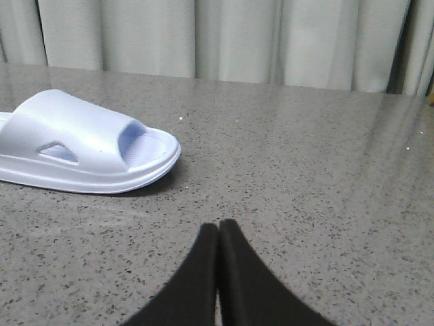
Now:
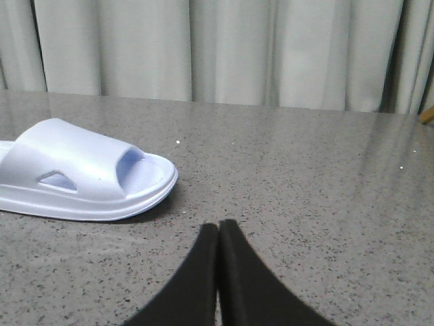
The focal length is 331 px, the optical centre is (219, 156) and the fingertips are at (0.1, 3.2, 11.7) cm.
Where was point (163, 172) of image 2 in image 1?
[166, 147]
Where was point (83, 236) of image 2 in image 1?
[84, 208]
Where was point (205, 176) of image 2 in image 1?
[208, 152]
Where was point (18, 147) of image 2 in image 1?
[18, 117]
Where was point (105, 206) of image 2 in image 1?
[106, 178]
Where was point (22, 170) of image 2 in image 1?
[21, 140]
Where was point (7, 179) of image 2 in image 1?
[6, 150]
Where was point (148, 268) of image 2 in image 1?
[150, 241]
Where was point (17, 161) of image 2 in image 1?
[17, 131]
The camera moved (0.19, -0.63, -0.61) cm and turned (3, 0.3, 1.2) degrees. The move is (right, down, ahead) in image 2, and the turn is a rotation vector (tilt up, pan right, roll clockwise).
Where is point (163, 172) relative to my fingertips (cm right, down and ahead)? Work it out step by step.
Match in image 1: (166, 147)
Lens distortion: small
With the camera's turn undone = (166, 147) rotated by (-3, -0.3, -1.2) degrees = (164, 165)
Parallax in y = 165 - 172 = -7 px, too small to triangulate
Estimated depth ≈ 29.8 cm
Right of the camera = (x - centre x) * depth / focal length = (163 - 219) * 29.8 / 331 = -5.0 cm
Down from the camera = (y - centre y) * depth / focal length = (172 - 156) * 29.8 / 331 = 1.4 cm
Offset = (right, down, depth) - fingertips = (-5.0, 1.4, 29.8) - (0.1, 3.2, 11.7) = (-5.1, -1.8, 18.1) cm
Is that point where the fingertips would close? no
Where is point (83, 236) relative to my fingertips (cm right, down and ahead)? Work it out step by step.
Match in image 1: (84, 208)
Lens distortion: small
With the camera's turn undone = (84, 208) rotated by (-3, -0.3, -1.2) degrees = (82, 229)
Parallax in y = 229 - 236 = -7 px, too small to triangulate
Estimated depth ≈ 25.4 cm
Right of the camera = (x - centre x) * depth / focal length = (83 - 219) * 25.4 / 331 = -10.4 cm
Down from the camera = (y - centre y) * depth / focal length = (236 - 156) * 25.4 / 331 = 6.1 cm
Offset = (right, down, depth) - fingertips = (-10.4, 6.1, 25.4) - (0.1, 3.2, 11.7) = (-10.5, 2.9, 13.7) cm
Is that point where the fingertips would close? no
